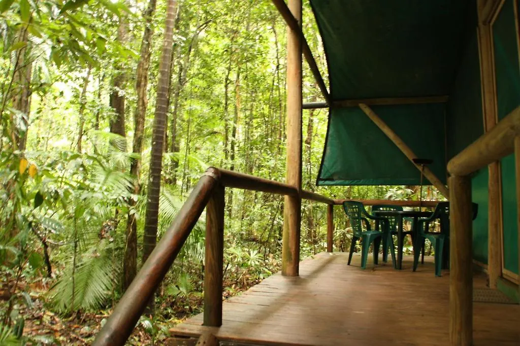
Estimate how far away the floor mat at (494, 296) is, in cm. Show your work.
Edge pixels: (472, 299), (516, 302)
True size ≈ 33.8 cm
Size in pixels = √((516 − 472)² + (302 − 299)²) = 44 px
Focal length ≈ 430 px
Distance = focal length × true size / size in pixels = 430 × 33.8 / 44 = 330.3 cm
